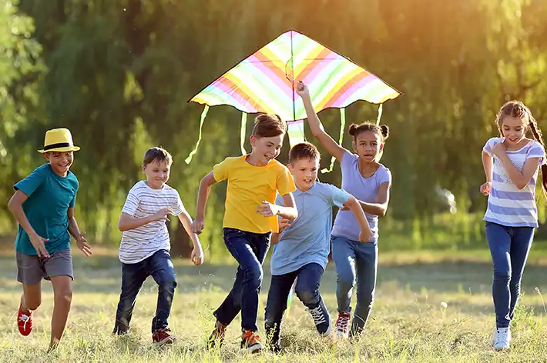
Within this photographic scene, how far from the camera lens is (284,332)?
50.0ft

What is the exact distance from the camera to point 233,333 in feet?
56.2

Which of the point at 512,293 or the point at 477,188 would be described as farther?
the point at 477,188

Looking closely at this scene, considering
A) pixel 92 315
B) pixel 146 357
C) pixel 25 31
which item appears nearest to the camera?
pixel 146 357

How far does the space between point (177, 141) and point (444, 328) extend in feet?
60.9

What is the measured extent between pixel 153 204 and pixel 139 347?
1.11m

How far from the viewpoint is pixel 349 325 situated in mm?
14527

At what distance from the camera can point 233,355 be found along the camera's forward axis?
1314 cm

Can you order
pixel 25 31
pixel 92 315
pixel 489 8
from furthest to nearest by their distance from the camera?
pixel 25 31, pixel 489 8, pixel 92 315

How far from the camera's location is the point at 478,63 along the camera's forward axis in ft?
99.9

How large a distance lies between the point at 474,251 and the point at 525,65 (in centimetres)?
1766

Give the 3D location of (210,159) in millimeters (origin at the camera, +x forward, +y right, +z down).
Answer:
(32866, -1001, -350)

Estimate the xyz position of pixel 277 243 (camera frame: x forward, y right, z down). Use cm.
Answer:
(1395, 3, 42)

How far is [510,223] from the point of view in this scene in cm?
1391

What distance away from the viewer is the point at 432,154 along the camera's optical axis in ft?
103

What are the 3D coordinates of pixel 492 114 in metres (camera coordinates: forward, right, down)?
(31.22, 3.32, -1.01)

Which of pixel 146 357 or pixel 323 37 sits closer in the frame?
pixel 146 357

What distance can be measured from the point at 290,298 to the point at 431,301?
11227 millimetres

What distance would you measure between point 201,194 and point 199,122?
2018 centimetres

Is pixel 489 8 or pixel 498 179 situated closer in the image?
pixel 498 179

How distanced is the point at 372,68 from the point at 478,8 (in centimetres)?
176

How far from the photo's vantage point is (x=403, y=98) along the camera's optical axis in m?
30.6

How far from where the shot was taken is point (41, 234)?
45.1 ft
